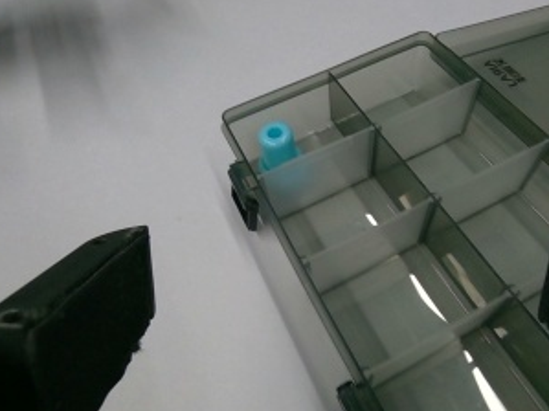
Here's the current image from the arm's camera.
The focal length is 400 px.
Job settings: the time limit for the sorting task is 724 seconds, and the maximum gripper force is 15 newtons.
### What depth would a depth sensor at the camera report for the divider at (322,169) in meters?
~0.202 metres

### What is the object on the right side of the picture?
A clear grey box with compartments

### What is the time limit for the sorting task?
The time limit for the sorting task is 724 seconds.

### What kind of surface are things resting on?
They are resting on a plain, pale white or light grey surface.

### Is the spot at pixel (283,274) less than 0.3 metres away from where the picture was taken? Answer yes or no.
Yes

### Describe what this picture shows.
A see-through grey compartment box sits open with a small light blue plastic piece in one corner section, and a black gripper finger shows at the lower left.

